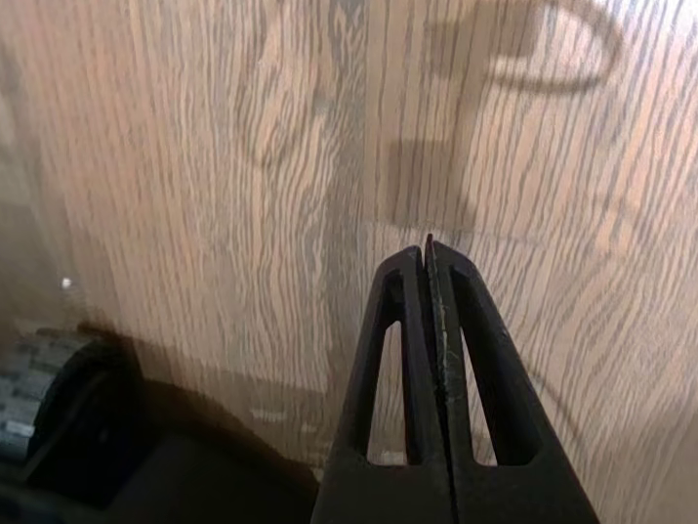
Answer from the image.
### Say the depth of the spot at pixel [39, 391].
17.6 inches.

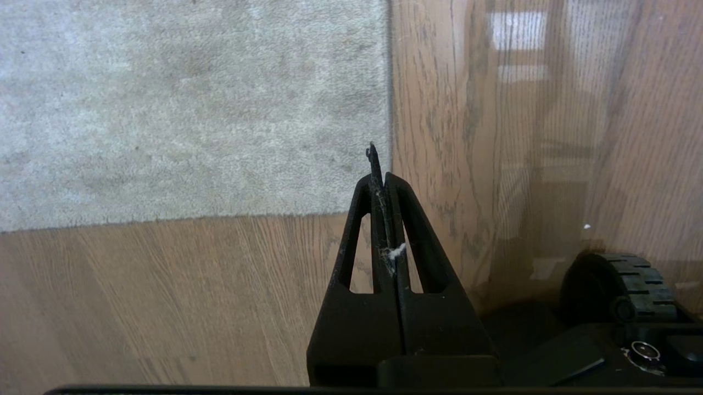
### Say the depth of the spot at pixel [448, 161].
18.5 inches.

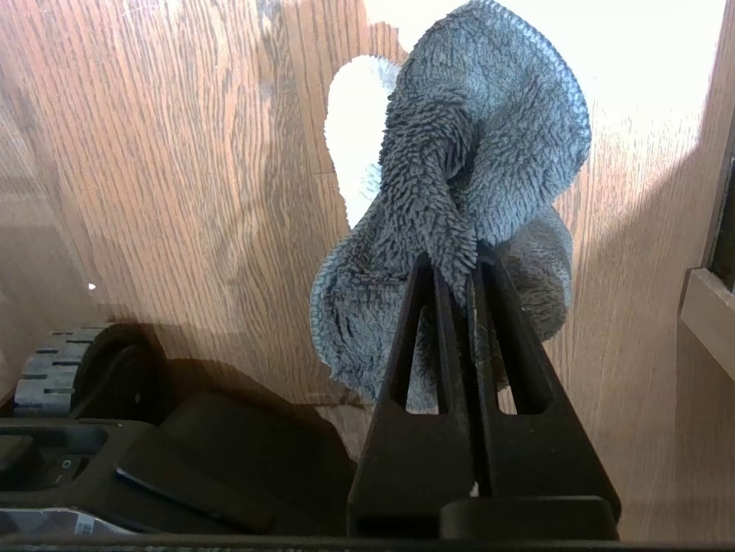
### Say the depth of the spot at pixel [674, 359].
20.4 inches.

